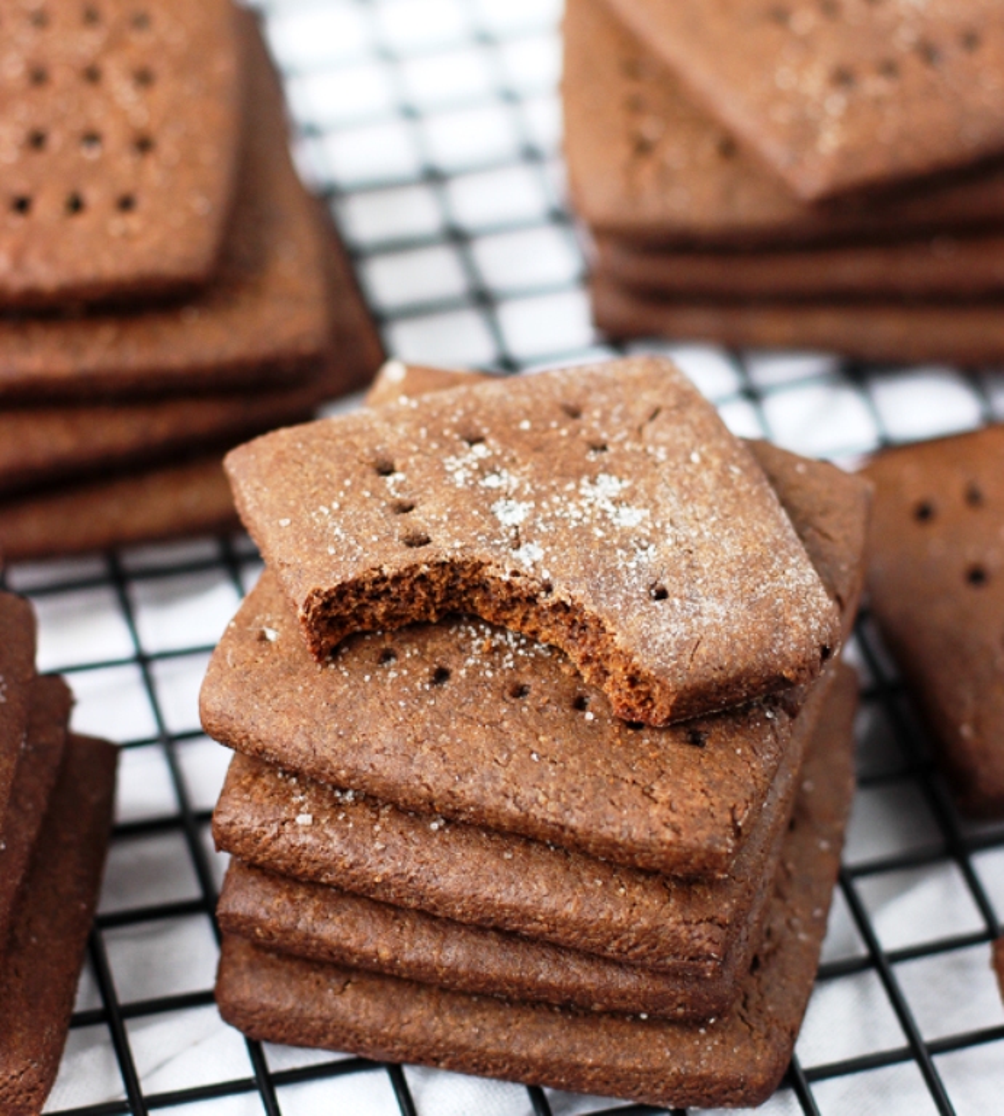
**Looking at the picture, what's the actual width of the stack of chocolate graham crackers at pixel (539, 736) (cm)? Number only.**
7.4

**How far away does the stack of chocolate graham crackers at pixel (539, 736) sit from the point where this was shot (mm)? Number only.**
245

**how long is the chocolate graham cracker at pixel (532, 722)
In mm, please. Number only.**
66

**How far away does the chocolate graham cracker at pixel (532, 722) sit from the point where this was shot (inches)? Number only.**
9.7

